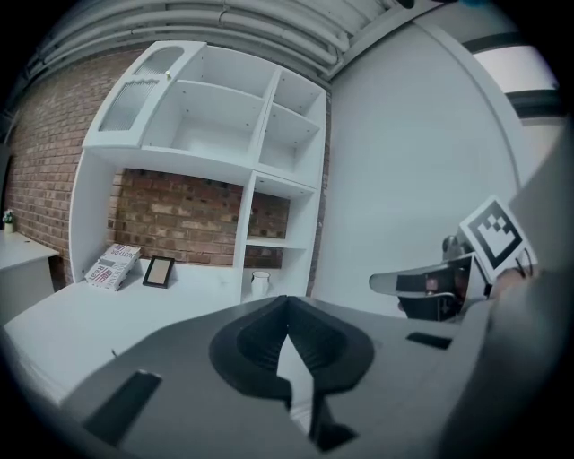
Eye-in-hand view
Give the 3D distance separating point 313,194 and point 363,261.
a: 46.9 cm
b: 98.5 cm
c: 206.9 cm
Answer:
a
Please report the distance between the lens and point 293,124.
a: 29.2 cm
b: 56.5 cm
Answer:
b
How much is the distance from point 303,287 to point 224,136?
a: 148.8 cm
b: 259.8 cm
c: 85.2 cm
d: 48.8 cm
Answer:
c
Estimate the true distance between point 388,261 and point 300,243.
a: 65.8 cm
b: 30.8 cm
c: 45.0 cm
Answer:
c
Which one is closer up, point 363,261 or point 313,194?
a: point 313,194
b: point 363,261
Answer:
a
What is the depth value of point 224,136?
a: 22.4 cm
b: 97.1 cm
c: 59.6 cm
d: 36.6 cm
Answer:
c
